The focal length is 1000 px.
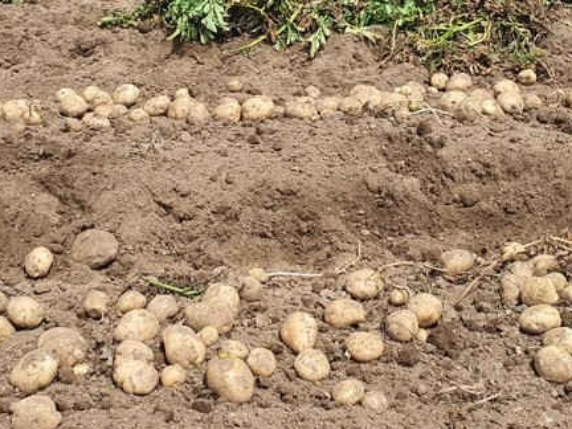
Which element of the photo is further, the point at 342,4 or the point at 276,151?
the point at 342,4

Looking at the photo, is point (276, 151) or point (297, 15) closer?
point (276, 151)

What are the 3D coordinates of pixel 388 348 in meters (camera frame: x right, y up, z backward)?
(0.34, -0.44, -3.32)

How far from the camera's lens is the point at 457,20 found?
4.74 metres

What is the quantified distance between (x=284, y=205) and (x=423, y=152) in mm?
598

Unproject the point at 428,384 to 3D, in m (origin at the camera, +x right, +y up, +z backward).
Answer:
(0.45, -0.54, -3.17)

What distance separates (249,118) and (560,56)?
1535 millimetres

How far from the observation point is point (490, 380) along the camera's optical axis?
3199 millimetres

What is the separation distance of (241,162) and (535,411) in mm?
1518

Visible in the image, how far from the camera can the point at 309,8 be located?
15.6 feet

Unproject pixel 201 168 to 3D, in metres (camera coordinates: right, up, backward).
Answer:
(-0.33, 0.18, -3.91)

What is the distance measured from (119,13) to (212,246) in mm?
1645

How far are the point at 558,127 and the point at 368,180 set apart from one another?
840 millimetres

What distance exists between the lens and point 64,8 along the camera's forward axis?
16.5 feet

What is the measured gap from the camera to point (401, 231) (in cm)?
390

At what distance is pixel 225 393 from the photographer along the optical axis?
308 centimetres

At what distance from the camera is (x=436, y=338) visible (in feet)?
11.0

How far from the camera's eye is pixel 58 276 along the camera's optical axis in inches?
145

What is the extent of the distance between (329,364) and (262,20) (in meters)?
2.11

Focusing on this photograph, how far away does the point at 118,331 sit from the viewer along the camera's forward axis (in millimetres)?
3293

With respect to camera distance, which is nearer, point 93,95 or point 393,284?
point 393,284
